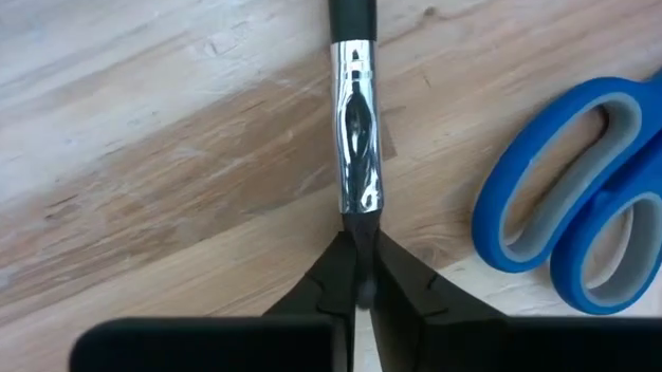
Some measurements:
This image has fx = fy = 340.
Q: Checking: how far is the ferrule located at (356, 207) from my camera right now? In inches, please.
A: 3.8 in
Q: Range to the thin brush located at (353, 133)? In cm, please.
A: 9.5 cm
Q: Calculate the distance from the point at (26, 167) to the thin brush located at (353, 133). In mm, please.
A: 92 mm
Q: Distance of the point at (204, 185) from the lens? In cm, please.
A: 10.5 cm
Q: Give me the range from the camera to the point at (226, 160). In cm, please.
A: 10.4 cm
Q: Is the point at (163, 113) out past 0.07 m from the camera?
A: yes
